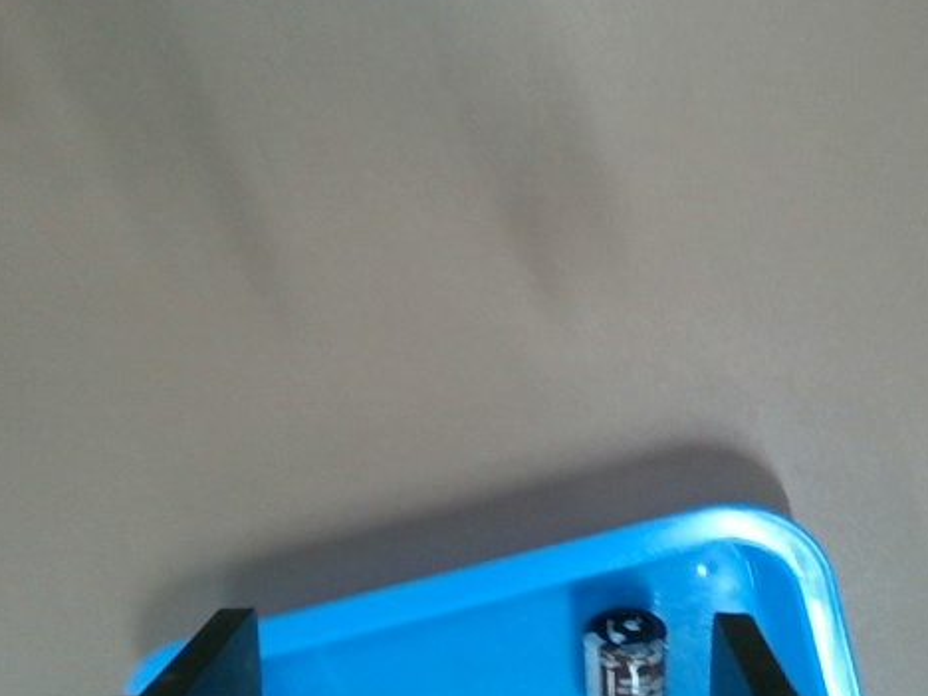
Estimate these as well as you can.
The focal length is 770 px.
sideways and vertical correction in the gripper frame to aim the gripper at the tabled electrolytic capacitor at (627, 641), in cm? right: 4.3 centimeters, then down: 4.6 centimeters
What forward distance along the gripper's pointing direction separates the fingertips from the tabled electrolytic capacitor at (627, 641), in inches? ~4.1 inches
